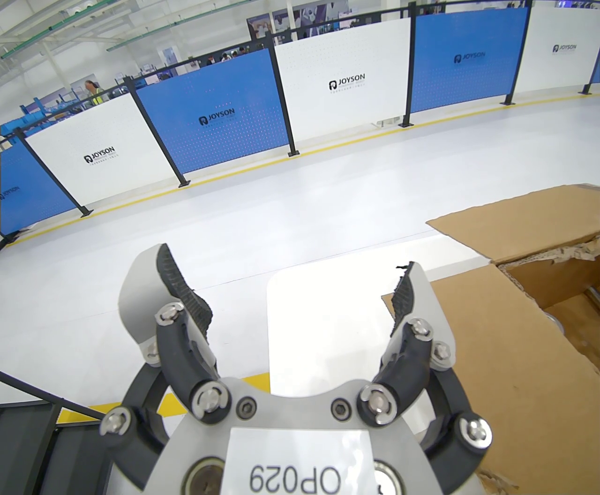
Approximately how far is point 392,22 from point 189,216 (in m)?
2.768

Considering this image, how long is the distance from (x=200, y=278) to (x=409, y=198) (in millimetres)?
1614

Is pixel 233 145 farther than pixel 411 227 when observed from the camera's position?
Yes

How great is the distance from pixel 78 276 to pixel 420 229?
2644 millimetres

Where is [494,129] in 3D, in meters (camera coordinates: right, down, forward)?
(2.210, -1.325, 2.261)

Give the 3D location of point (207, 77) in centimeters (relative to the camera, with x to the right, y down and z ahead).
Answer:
(-83.0, -174.4, 216.6)

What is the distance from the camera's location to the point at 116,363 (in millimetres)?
1134

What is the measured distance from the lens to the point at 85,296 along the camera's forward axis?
1.580 meters

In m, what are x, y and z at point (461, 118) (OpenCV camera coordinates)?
(2.102, -1.628, 2.608)

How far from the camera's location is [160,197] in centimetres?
261.5

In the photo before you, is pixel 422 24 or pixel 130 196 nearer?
pixel 422 24

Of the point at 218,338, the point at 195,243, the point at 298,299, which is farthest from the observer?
the point at 195,243

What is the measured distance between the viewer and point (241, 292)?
1.335 m

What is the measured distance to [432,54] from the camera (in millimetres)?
2261

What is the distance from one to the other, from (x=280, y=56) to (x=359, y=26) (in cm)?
81.2

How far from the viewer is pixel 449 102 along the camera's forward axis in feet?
8.551

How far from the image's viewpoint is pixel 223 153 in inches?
104.00

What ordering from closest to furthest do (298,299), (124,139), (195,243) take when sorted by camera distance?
(298,299), (195,243), (124,139)

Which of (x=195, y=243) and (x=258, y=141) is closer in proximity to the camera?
(x=195, y=243)

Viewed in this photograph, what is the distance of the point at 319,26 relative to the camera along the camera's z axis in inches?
82.03

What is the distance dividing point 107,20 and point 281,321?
29.762 ft

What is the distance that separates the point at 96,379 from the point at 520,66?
5041mm

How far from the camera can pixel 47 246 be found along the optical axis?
230.4 centimetres
